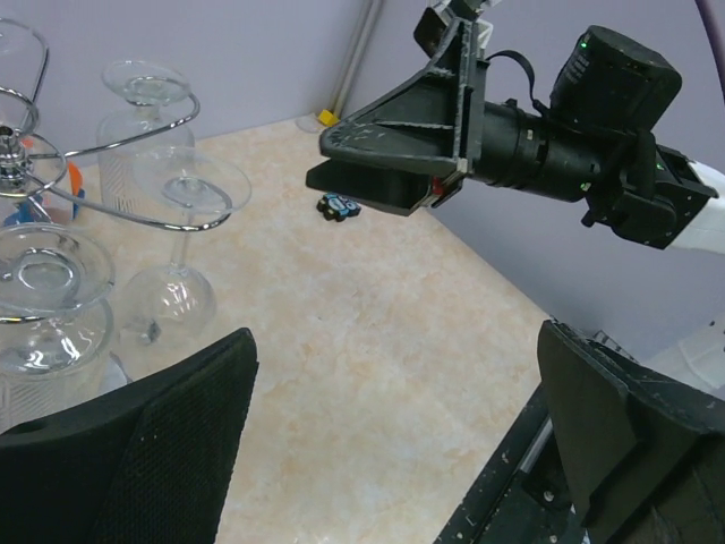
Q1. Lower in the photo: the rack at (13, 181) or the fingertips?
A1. The fingertips

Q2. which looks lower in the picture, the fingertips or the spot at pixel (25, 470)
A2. The spot at pixel (25, 470)

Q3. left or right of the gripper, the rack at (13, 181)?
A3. Left

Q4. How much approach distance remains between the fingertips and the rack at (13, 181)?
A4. Roughly 5.4 inches

